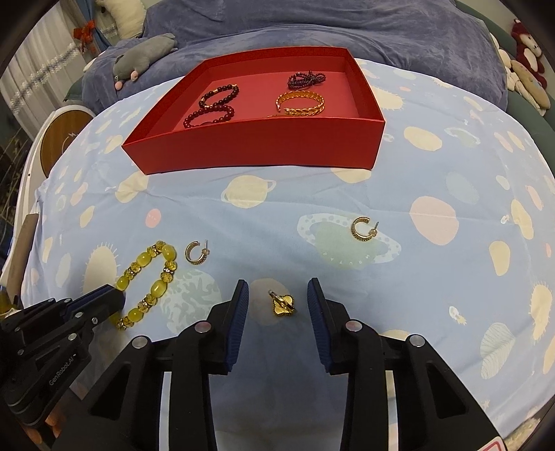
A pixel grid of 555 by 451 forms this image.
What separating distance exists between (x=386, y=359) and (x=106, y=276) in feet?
0.73

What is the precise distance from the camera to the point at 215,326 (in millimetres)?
81

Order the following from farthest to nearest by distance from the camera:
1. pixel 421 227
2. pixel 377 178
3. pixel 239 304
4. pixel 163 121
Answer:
1. pixel 163 121
2. pixel 377 178
3. pixel 421 227
4. pixel 239 304

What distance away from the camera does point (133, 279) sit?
0.15 metres

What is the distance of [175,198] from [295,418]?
194 mm

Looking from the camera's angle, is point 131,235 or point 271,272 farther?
point 131,235

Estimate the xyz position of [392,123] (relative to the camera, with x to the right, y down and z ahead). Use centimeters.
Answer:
(12.7, -12.3, 19.3)

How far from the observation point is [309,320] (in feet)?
0.40

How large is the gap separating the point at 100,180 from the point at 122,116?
22.6 centimetres

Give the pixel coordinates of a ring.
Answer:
(283,304)

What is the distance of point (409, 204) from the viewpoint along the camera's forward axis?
0.477ft

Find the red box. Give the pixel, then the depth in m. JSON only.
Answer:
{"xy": [264, 146], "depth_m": 0.158}

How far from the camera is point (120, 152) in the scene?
0.25 metres

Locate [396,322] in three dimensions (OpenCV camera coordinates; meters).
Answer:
(0.072, 0.055, 0.110)

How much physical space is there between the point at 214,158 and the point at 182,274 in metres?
0.10

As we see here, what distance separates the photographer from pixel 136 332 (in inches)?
4.97

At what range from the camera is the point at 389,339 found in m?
0.07

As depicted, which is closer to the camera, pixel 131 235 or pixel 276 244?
pixel 276 244

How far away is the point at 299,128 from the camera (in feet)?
0.45
